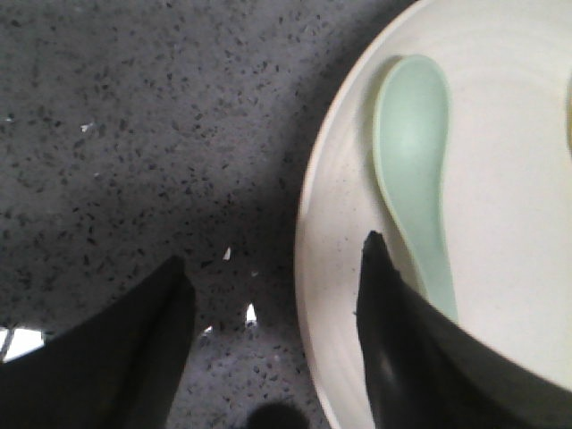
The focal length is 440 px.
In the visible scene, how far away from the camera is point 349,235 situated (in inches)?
7.04

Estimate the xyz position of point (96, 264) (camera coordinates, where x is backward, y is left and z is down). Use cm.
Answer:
(-15.2, 6.6, 2.4)

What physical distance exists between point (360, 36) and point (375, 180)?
2.44 inches

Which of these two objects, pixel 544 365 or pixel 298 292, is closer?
pixel 298 292

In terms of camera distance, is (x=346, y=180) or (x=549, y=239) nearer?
(x=346, y=180)

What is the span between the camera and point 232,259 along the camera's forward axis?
0.166m

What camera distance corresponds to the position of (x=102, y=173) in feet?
0.504

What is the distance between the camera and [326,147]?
15.0 cm

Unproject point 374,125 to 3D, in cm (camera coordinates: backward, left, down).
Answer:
(-16.7, -3.3, -2.6)

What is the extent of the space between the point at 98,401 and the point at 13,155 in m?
0.107

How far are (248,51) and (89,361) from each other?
0.130 m

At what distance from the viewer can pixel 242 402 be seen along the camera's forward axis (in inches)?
6.53

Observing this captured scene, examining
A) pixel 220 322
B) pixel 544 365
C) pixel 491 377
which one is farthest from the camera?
pixel 544 365

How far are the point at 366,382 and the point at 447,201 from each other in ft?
0.351

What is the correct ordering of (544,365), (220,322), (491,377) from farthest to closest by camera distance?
(544,365), (220,322), (491,377)

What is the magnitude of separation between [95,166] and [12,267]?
0.042m

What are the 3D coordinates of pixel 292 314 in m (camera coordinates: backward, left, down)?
(-0.174, -0.002, 0.047)

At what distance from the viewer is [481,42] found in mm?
188

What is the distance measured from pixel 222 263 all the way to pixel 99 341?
0.088 m

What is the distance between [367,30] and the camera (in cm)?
18.8

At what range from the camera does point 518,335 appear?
0.206 metres

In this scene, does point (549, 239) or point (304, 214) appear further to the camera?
point (549, 239)

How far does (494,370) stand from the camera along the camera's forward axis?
72mm
